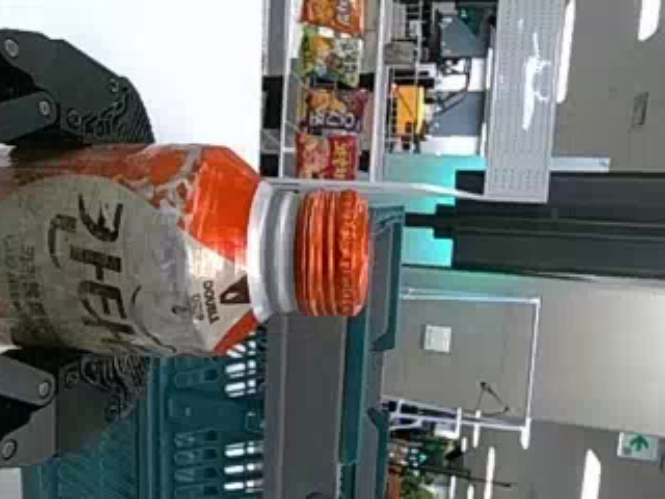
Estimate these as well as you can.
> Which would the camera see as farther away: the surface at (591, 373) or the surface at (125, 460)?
surface at (591, 373)
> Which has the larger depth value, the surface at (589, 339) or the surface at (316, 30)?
surface at (589, 339)
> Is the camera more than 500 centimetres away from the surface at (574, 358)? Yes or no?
no
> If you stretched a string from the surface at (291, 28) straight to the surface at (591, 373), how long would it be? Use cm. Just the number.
201
